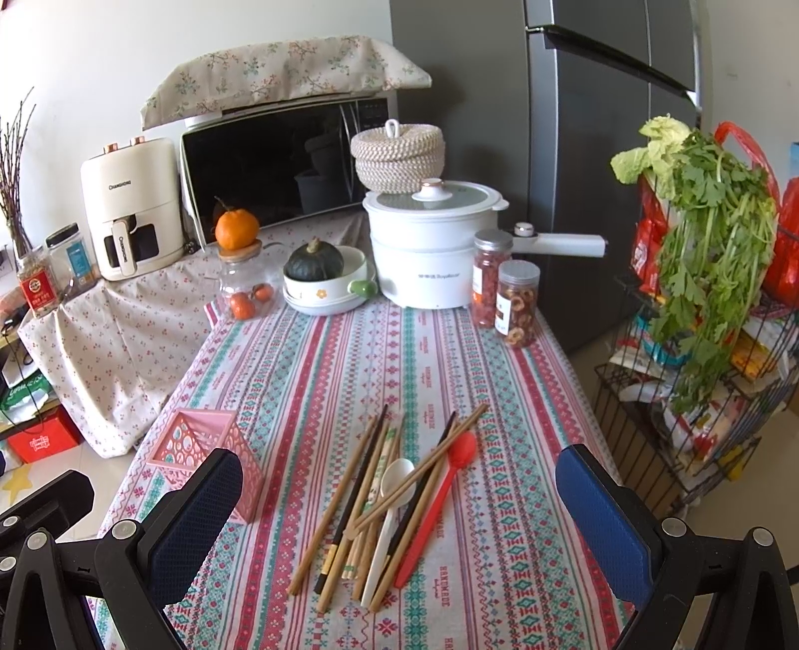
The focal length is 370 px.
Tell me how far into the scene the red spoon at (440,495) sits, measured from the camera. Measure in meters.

Looking through the camera, the red spoon at (440,495) is about 0.346 meters away.

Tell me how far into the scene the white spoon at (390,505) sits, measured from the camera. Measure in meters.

Looking through the camera, the white spoon at (390,505) is about 0.331 meters away.

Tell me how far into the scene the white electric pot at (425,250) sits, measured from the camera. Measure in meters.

Looking through the camera, the white electric pot at (425,250) is about 0.566 meters away.

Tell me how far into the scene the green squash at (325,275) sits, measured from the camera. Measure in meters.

Looking through the camera, the green squash at (325,275) is about 0.624 meters away.

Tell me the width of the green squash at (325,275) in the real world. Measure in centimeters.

A gripper closing on the green squash at (325,275) needs an opening of about 10.1 centimeters.

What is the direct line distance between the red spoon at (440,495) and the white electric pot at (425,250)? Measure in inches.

Taking depth into account, the red spoon at (440,495) and the white electric pot at (425,250) are 14.4 inches apart.

